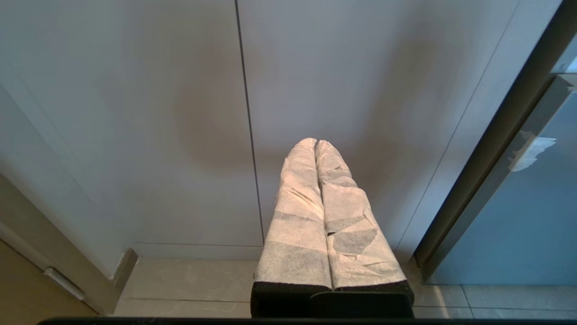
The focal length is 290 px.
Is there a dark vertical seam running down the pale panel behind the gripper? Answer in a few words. Yes, there is a dark seam.
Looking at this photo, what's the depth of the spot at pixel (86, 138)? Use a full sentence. Seen from the camera, the spot at pixel (86, 138) lies at a depth of 27.1in.
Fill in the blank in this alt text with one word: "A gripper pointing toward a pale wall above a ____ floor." Tiled
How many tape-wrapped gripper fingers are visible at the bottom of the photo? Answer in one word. Two
